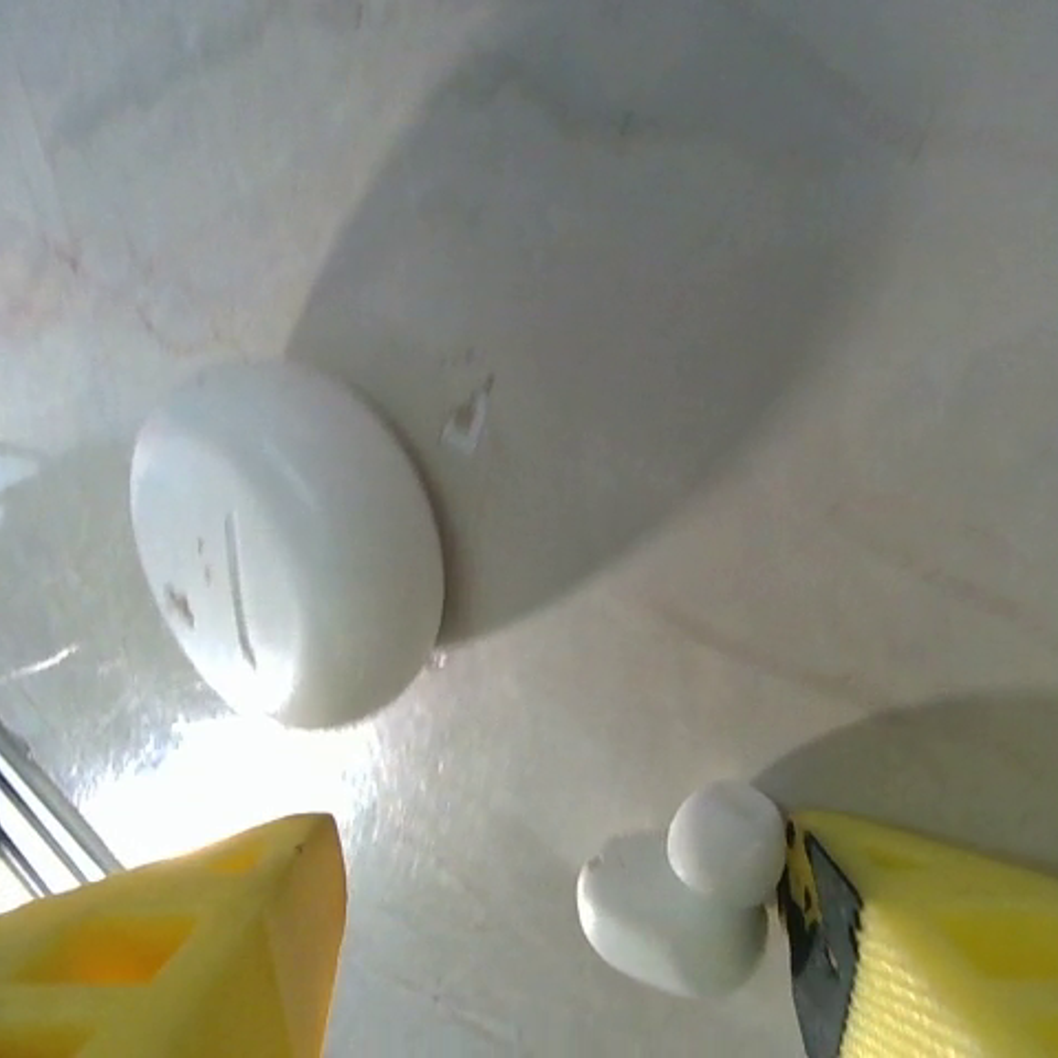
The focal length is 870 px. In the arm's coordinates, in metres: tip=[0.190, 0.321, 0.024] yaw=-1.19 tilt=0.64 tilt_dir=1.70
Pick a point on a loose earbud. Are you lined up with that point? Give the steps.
Loose earbud: pixel (673, 909)
Where the gripper would land if lowered straight down: (630, 793)
Error right in the picture ≈ 0.012 m
Error up in the picture ≈ -0.003 m
Picture right, in the arm's axes = (cos(yaw), sin(yaw)) = (cos(-1.19), sin(-1.19)) = (0.372, -0.928)
Picture up, in the arm's axes = (-sin(yaw), cos(yaw)) = (0.928, 0.372)
Move = error right × picture right + error up × picture up = 0.012 × (0.372, -0.928) + (-0.003) × (0.928, 0.372) = (0.002, -0.012) m
Goal = tip + move = (0.190, 0.321) + (0.002, -0.012) = (0.192, 0.309) m
Length of the move = √(0.002² + (-0.012)²) = 0.012 m
Lined up (within 0.02 m)? 0.012 < 0.02, so yes
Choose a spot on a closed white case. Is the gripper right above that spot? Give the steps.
Closed white case: pixel (287, 541)
Where the gripper would land if lowered straight down: (630, 793)
Error right in the picture ≈ -0.034 m
Error up in the picture ≈ 0.031 m
Picture right, in the arm's axes = (cos(yaw), sin(yaw)) = (cos(-1.19), sin(-1.19)) = (0.372, -0.928)
Picture up, in the arm's axes = (-sin(yaw), cos(yaw)) = (0.928, 0.372)
Move = error right × picture right + error up × picture up = -0.034 × (0.372, -0.928) + 0.031 × (0.928, 0.372) = (0.016, 0.043) m
Goal = tip + move = (0.190, 0.321) + (0.016, 0.043) = (0.206, 0.364) m
Length of the move = √(0.016² + 0.043²) = 0.046 m
Lined up (within 0.02 m)? 0.046 ≥ 0.02, so no
